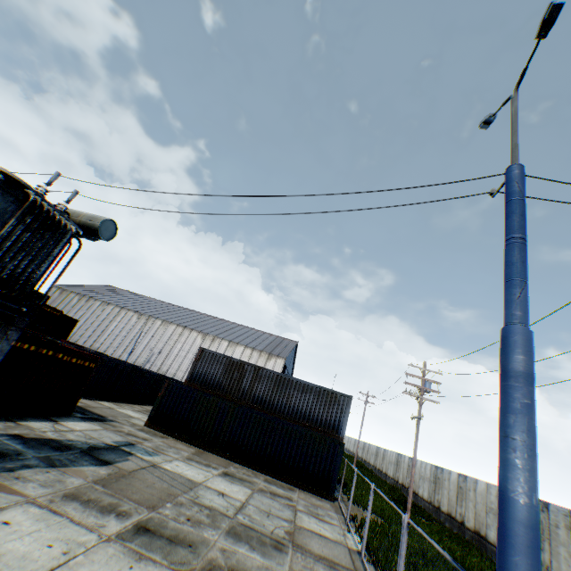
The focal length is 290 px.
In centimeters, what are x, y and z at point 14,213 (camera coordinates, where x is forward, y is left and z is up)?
(732, 694, 184)

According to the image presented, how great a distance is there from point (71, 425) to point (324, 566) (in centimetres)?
1197

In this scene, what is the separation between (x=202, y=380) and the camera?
21.6 m

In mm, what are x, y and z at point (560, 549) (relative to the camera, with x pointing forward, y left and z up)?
(11867, -11441, -10959)

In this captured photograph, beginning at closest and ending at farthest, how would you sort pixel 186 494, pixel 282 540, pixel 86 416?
pixel 282 540 < pixel 186 494 < pixel 86 416

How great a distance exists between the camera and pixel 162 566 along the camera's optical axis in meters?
5.70

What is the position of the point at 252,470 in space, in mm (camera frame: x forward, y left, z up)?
(16516, 1884, -10709)

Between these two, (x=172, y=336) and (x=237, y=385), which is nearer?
(x=237, y=385)

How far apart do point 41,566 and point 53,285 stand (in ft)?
22.4

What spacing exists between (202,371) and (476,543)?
20221mm

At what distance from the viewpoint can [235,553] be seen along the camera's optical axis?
7.12 m

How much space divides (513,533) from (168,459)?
14.0m

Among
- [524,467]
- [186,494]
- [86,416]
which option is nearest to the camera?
[524,467]

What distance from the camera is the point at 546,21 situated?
15.1 feet

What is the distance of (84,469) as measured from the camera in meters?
8.84

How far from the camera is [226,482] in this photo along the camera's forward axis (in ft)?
41.3

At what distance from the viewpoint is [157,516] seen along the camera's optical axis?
760 centimetres

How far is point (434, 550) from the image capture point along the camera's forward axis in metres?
12.6

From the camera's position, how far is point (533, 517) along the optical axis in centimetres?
253

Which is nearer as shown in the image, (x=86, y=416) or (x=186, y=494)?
(x=186, y=494)

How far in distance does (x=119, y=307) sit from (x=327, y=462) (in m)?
49.6

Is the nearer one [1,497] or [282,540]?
[1,497]

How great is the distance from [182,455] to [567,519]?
56.4ft
